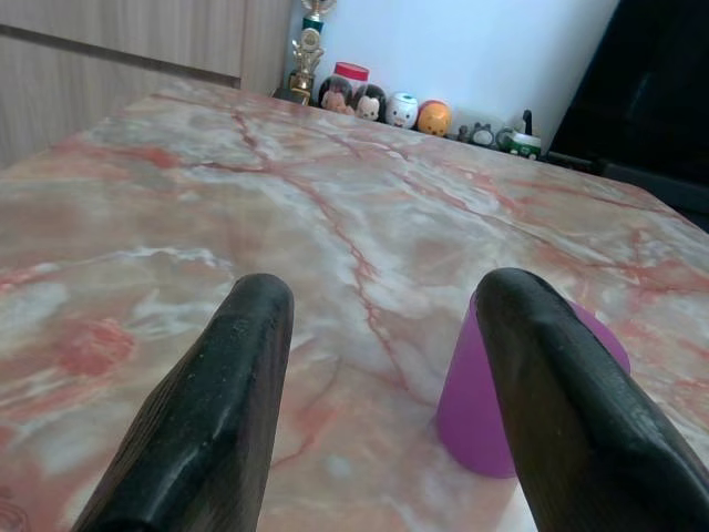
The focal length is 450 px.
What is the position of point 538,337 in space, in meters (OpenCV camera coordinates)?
(0.031, 0.012, 0.076)

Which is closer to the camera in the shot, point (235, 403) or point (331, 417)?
point (235, 403)

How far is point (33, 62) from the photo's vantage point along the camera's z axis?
87.0cm

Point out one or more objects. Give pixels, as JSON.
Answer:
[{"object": "cup", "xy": [462, 410]}]

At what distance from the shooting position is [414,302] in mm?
348

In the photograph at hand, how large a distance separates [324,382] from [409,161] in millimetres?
464

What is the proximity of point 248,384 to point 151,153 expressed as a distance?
1.573 feet

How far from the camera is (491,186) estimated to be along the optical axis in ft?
2.113

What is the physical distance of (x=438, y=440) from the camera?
243mm

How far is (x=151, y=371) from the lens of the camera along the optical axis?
239 mm

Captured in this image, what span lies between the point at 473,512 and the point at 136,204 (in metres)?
0.343

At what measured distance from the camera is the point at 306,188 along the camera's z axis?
486mm

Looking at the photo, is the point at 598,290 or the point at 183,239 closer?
the point at 183,239

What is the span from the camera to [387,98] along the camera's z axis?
57.71 inches

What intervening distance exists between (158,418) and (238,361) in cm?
1.3

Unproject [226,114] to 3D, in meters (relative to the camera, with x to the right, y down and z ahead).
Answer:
(-0.194, -0.219, 0.650)

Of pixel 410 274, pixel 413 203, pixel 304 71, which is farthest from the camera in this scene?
pixel 304 71

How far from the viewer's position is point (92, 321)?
0.259 metres
